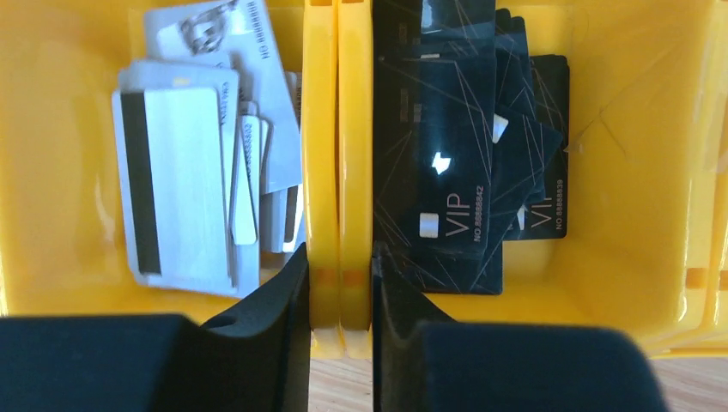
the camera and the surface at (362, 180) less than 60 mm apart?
Nope.

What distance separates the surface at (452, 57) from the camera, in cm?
About 15.9 cm from the camera.

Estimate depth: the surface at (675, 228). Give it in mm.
The depth is 127 mm.

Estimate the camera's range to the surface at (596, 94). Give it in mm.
It's about 167 mm away.

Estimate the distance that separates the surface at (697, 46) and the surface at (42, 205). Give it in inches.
Around 9.4 in, point to point.

